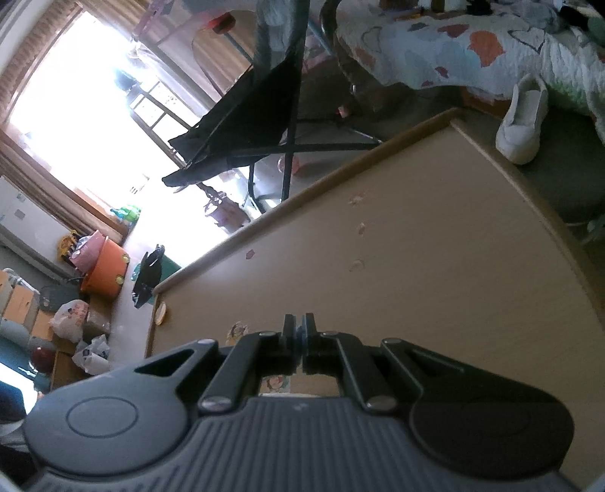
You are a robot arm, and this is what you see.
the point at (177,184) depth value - 0.740 m
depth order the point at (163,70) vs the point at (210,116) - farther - the point at (163,70)
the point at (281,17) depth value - 0.710 m
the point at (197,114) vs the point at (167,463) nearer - the point at (167,463)
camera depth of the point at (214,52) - 2.014 m
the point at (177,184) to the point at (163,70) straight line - 1.551 m
